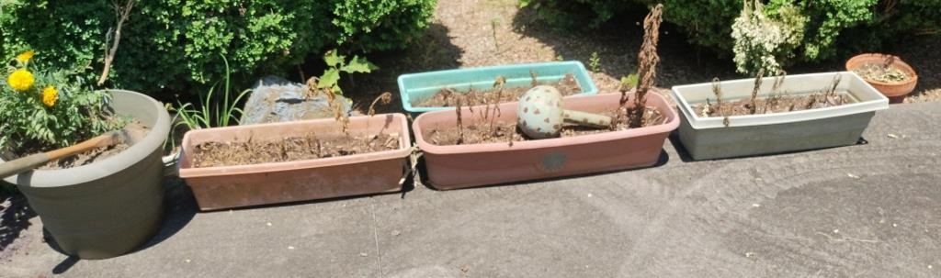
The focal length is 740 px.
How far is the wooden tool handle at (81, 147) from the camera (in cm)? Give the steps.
Opposite edges: (48, 157), (119, 134)
Real span ≈ 36.1 cm
Span in the image = √((119 - 48)² + (157 - 134)²) = 75 px
Distance = focal length · real span / span in the image = 740 · 36.1 / 75 = 356.2 cm
